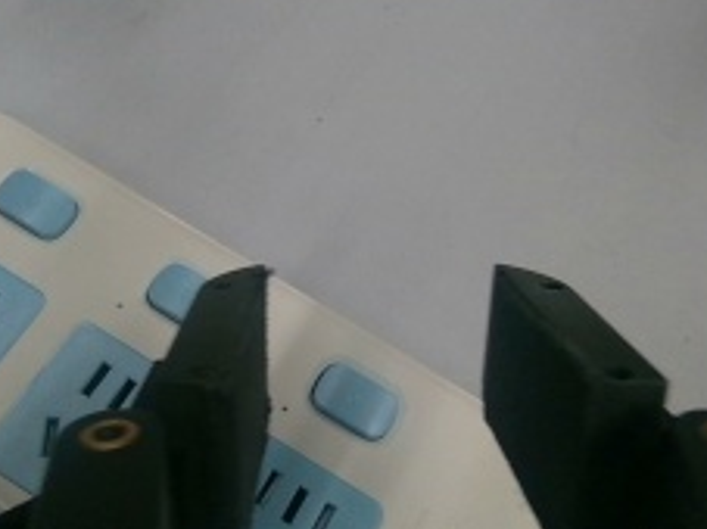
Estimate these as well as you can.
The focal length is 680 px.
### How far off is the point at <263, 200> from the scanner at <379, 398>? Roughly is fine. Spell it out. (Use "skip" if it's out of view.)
skip

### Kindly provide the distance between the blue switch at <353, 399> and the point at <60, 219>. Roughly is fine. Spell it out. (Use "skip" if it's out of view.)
three inches

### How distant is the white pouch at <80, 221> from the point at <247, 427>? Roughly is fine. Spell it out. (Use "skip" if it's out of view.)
skip

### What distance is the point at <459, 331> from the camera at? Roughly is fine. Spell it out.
seven inches

